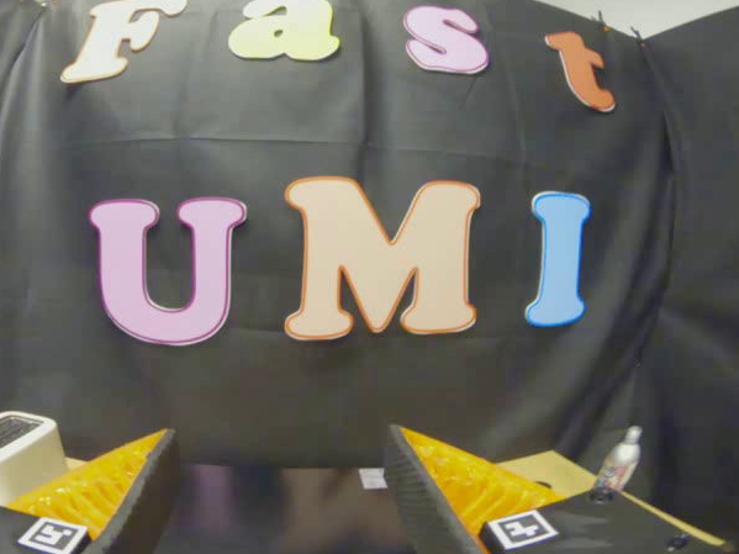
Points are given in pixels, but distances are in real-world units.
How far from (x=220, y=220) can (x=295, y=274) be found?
6.82 inches

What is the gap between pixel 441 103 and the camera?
29.53 inches

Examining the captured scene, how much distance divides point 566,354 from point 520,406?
167mm

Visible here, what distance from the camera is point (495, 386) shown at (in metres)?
0.792

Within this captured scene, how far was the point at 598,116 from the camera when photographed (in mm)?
839

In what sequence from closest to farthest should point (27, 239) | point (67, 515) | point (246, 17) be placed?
point (67, 515) → point (27, 239) → point (246, 17)

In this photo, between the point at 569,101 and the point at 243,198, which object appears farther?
the point at 569,101

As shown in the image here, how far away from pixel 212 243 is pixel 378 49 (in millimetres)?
571

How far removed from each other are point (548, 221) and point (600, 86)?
1.676 ft

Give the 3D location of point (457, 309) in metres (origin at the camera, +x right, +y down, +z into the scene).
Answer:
(0.170, 0.070, 0.763)

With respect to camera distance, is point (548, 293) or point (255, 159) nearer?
point (255, 159)

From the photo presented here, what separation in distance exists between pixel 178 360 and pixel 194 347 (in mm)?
45

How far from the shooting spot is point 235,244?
2.218ft

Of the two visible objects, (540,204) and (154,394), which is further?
(540,204)

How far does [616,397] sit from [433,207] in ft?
2.493

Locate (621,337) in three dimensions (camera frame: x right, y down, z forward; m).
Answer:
(0.648, 0.169, 0.868)

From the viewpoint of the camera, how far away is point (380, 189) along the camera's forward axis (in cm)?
72.6

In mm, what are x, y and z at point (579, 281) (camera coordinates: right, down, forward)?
(477, 13, 825)

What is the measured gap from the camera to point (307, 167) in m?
0.696

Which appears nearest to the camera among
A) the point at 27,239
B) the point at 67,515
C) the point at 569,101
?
the point at 67,515

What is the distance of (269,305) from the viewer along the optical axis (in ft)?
2.273

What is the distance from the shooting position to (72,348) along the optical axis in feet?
2.030

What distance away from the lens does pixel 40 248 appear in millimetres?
597
